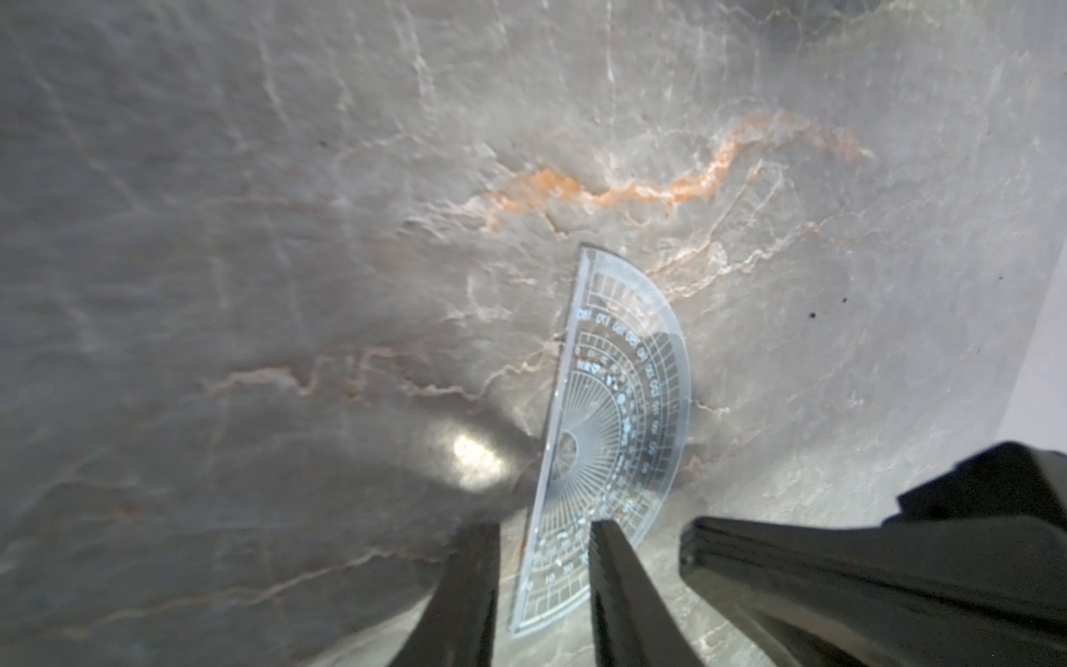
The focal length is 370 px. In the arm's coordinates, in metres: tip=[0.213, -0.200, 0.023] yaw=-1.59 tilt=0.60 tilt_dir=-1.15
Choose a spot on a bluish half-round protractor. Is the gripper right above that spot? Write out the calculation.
Bluish half-round protractor: pixel (623, 393)
Where the gripper would land: (521, 521)
Gap right in the picture: about 0.034 m
Gap up in the picture: about 0.029 m
Picture right, in the arm's axes = (cos(yaw), sin(yaw)) = (cos(-1.59), sin(-1.59)) = (-0.019, -1.000)
Picture up, in the arm's axes = (-sin(yaw), cos(yaw)) = (1.000, -0.019)
Move = gap right * picture right + gap up * picture up = 0.034 * (-0.019, -1.000) + 0.029 * (1.000, -0.019) = (0.028, -0.035) m
Target = tip + move = (0.213, -0.200) + (0.028, -0.035) = (0.241, -0.235) m
Distance to move = sqrt(0.028^2 + (-0.035)^2) = 0.045 m
Lined up (within 0.02 m)? 0.045 >= 0.02, so no
